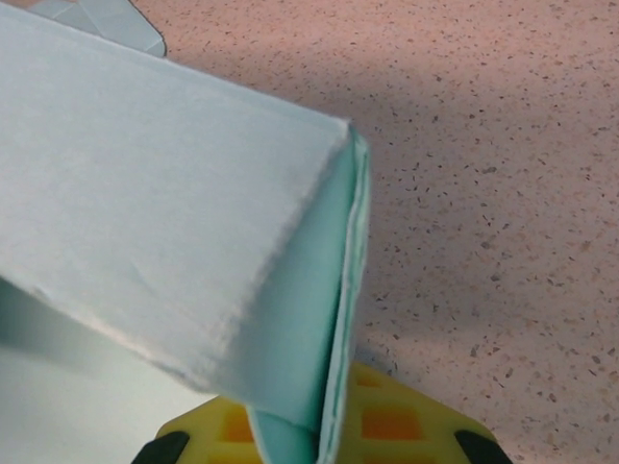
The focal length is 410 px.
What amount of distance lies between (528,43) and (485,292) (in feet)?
0.538

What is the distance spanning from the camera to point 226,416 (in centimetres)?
6.9

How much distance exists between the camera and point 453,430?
62 millimetres

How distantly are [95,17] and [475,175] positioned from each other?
1.279ft

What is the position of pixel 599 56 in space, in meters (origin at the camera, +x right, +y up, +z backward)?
(0.166, 0.100, -0.231)

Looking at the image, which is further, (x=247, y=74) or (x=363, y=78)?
(x=247, y=74)

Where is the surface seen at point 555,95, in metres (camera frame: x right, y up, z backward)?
(0.139, 0.077, -0.227)

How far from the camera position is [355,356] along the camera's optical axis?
19.3cm

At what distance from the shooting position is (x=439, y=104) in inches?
9.66

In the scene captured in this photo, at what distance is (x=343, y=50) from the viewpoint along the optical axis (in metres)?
0.288

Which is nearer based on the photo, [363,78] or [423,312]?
[423,312]

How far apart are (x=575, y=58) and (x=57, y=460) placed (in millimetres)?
338

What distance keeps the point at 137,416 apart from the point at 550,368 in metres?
0.177

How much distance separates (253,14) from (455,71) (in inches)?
7.01

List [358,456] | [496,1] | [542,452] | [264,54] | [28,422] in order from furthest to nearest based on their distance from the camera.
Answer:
[264,54], [496,1], [28,422], [542,452], [358,456]

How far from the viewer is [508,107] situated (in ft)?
0.760

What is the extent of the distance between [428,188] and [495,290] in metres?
0.065

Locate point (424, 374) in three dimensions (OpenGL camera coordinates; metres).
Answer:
(0.052, -0.064, -0.182)

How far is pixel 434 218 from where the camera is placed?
0.214m

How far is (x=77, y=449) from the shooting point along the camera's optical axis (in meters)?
0.177

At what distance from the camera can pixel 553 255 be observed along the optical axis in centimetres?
18.9

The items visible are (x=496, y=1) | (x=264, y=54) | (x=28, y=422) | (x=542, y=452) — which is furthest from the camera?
(x=264, y=54)

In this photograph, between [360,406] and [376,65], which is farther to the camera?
[376,65]
